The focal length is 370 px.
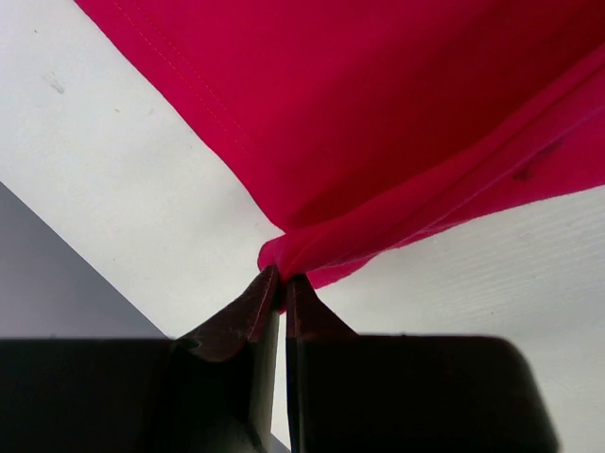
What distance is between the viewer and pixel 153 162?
0.629ft

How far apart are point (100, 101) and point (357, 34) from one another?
128 mm

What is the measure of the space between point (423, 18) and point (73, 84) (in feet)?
0.529

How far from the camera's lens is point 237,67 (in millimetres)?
146

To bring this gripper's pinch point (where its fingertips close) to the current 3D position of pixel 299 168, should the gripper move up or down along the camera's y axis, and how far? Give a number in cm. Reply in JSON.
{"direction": "up", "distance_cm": 4.6}

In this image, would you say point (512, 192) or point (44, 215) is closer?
point (512, 192)

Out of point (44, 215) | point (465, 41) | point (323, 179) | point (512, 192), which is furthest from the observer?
point (44, 215)

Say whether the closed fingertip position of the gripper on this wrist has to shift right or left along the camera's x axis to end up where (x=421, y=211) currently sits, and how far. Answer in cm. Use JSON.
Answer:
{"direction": "right", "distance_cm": 5.4}

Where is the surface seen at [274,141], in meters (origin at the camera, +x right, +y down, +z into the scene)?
(-0.011, -0.040, 0.163)

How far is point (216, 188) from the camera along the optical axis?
189mm

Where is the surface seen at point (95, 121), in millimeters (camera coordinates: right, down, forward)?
(-104, -57, 187)

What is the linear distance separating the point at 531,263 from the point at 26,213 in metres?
0.317

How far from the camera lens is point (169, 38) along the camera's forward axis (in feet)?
0.484

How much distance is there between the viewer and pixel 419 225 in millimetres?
149

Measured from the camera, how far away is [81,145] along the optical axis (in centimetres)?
19.9

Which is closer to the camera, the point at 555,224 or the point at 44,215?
the point at 555,224

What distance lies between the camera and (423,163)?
152mm

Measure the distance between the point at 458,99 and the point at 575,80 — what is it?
1.39 inches

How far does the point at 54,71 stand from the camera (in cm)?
17.6

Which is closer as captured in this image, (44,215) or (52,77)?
(52,77)

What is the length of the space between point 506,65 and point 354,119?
0.055m

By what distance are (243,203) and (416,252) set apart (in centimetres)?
8.9

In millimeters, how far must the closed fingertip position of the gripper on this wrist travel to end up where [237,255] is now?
71

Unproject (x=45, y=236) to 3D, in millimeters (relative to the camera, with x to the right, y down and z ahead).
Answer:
(-191, 3, 276)

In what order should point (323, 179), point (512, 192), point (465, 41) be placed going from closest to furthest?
point (465, 41) < point (512, 192) < point (323, 179)

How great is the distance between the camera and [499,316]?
18.5cm

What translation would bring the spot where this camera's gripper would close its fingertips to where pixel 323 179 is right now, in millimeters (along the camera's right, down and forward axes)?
(17, -41, 18)
